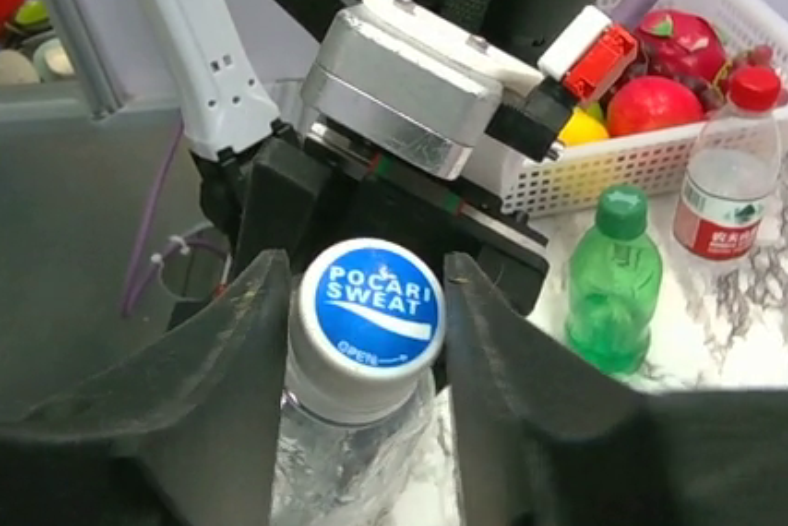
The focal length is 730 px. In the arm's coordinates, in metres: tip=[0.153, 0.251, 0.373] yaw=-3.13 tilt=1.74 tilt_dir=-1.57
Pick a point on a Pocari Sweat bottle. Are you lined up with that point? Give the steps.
Pocari Sweat bottle: pixel (366, 314)
Where the gripper would land if it went straight down: (368, 267)
Offset right in the picture ~ 0.001 m
Offset up in the picture ~ -0.018 m
Picture right, in the arm's axes = (cos(yaw), sin(yaw)) = (cos(-3.13), sin(-3.13)) = (-1.000, -0.012)
Picture up, in the arm's axes = (-sin(yaw), cos(yaw)) = (0.012, -1.000)
Move = offset right * picture right + offset up * picture up = 0.001 * (-1.000, -0.012) + (-0.018) * (0.012, -1.000) = (-0.001, 0.018) m
New position = tip + move = (0.153, 0.251) + (-0.001, 0.018) = (0.152, 0.269) m
Distance to move = sqrt((-0.001)**2 + 0.018**2) = 0.018 m
Lined up (within 0.02 m)? 0.018 < 0.02, so yes
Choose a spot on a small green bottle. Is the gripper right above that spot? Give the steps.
Small green bottle: pixel (617, 268)
Where the gripper would land if it went straight down: (368, 267)
Offset right in the picture ~ 0.126 m
Offset up in the picture ~ 0.210 m
Picture right, in the arm's axes = (cos(yaw), sin(yaw)) = (cos(-3.13), sin(-3.13)) = (-1.000, -0.012)
Picture up, in the arm's axes = (-sin(yaw), cos(yaw)) = (0.012, -1.000)
Move = offset right * picture right + offset up * picture up = 0.126 * (-1.000, -0.012) + 0.210 * (0.012, -1.000) = (-0.123, -0.212) m
New position = tip + move = (0.153, 0.251) + (-0.123, -0.212) = (0.030, 0.039) m
Distance to move = sqrt((-0.123)**2 + (-0.212)**2) = 0.245 m
Lined up (within 0.02 m)? 0.245 >= 0.02, so no
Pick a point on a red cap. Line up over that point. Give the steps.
Red cap: pixel (755, 85)
Where the gripper would land if it went straight down: (368, 267)
Offset right in the picture ~ 0.236 m
Offset up in the picture ~ 0.310 m
Picture right, in the arm's axes = (cos(yaw), sin(yaw)) = (cos(-3.13), sin(-3.13)) = (-1.000, -0.012)
Picture up, in the arm's axes = (-sin(yaw), cos(yaw)) = (0.012, -1.000)
Move = offset right * picture right + offset up * picture up = 0.236 * (-1.000, -0.012) + 0.310 * (0.012, -1.000) = (-0.232, -0.313) m
New position = tip + move = (0.153, 0.251) + (-0.232, -0.313) = (-0.079, -0.062) m
Distance to move = sqrt((-0.232)**2 + (-0.313)**2) = 0.390 m
Lined up before the move (within 0.02 m)? 0.390 >= 0.02, so no
